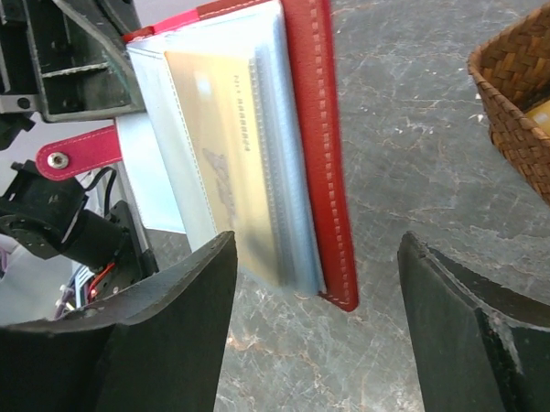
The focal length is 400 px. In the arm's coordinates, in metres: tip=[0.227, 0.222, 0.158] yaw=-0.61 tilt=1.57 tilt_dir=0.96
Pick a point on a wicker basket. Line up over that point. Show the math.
Wicker basket: at (533, 63)
Going straight down, the gripper lands at: (317, 238)
Gap right in the image ≈ 0.116 m
Gap up in the image ≈ 0.165 m
Image right, in the arm's axes = (cos(yaw), sin(yaw)) = (cos(-0.61), sin(-0.61)) = (0.820, -0.573)
Image up, in the arm's axes = (-sin(yaw), cos(yaw)) = (0.573, 0.820)
Move = gap right × image right + gap up × image up = 0.116 × (0.820, -0.573) + 0.165 × (0.573, 0.820) = (0.190, 0.069) m
Goal = tip + move = (0.227, 0.222) + (0.190, 0.069) = (0.417, 0.291) m
Length of the move = √(0.190² + 0.069²) = 0.202 m
Already lined up (within 0.02 m)? 0.202 ≥ 0.02, so no
